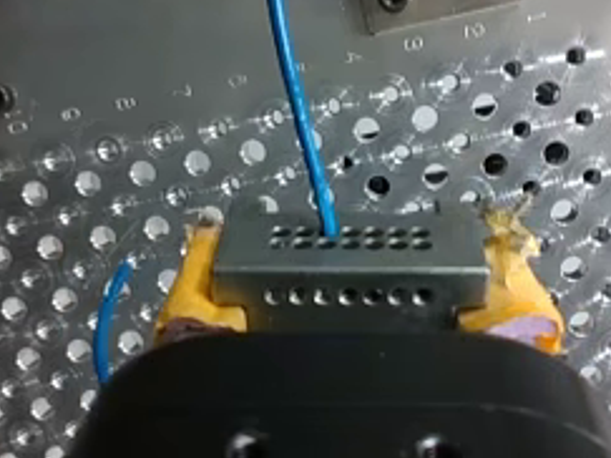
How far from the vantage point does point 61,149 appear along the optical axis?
0.269m

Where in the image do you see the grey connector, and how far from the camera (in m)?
[348,270], 0.128 m

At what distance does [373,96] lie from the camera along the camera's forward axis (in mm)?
249

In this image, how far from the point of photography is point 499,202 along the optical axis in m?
0.251

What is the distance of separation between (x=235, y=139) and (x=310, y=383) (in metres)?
0.181

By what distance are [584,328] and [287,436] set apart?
0.203 m

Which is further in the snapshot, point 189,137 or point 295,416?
point 189,137

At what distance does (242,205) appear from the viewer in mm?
264

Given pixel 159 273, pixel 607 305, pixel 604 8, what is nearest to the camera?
pixel 604 8

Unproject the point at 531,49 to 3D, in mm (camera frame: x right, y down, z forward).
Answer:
(73, -58, 238)

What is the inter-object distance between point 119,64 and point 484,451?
8.45 inches

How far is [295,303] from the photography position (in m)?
0.132

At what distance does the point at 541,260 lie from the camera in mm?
253

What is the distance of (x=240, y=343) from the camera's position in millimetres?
93

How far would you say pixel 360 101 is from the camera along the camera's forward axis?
25.0 cm

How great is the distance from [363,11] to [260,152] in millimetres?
58

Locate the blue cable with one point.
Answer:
[287, 61]

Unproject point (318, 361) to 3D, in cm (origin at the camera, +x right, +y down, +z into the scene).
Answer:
(0.2, 1.6, 8.9)

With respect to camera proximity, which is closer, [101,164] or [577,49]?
[577,49]
